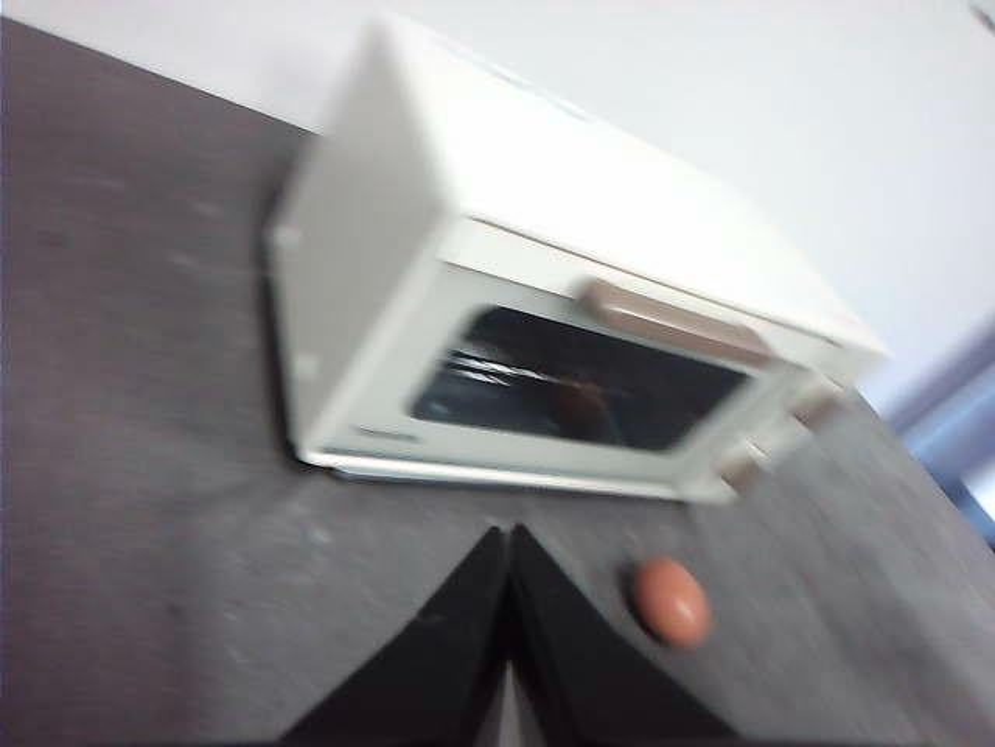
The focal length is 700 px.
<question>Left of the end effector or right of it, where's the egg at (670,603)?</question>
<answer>right</answer>
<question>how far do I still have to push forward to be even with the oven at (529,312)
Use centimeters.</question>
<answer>23.6</answer>
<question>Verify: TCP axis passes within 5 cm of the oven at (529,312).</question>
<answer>Yes.</answer>
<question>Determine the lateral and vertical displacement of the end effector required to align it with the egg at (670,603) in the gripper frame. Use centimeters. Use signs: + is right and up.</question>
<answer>10.5, -23.3</answer>
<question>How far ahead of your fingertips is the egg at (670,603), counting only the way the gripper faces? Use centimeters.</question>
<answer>27.9</answer>
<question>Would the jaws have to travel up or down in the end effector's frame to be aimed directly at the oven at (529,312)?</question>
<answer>down</answer>
